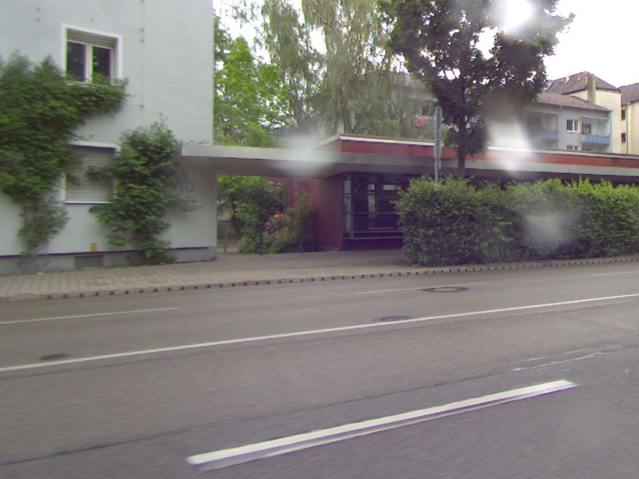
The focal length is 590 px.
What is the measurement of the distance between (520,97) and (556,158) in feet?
24.9

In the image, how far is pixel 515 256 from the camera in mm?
16788

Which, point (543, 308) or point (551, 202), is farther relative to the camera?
point (551, 202)

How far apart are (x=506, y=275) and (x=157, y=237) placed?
9.42 meters

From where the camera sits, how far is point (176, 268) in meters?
14.7

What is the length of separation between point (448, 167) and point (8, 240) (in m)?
12.8

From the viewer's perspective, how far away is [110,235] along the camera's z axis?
16.3m

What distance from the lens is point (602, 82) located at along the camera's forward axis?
6539 cm

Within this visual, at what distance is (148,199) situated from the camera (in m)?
16.4

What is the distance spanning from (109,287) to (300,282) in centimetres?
354

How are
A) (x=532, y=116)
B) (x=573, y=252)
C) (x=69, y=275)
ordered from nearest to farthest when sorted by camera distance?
(x=69, y=275) → (x=573, y=252) → (x=532, y=116)

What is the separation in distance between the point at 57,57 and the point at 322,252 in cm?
845

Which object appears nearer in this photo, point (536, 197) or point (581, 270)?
point (581, 270)

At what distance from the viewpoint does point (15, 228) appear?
49.6 ft

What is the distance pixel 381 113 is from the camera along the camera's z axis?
126 ft

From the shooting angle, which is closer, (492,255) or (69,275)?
(69,275)

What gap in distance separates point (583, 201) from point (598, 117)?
5244 centimetres

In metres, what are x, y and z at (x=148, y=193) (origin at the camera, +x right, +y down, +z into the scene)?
(-4.36, -1.18, 16.32)

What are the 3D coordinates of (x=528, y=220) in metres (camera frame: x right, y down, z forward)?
(6.06, -0.50, 16.44)

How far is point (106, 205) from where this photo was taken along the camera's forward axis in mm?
16134

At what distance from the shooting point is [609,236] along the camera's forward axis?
1792 centimetres

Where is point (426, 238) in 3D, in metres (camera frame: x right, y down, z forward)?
(2.83, 0.00, 15.37)

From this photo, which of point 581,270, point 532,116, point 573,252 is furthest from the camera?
point 532,116
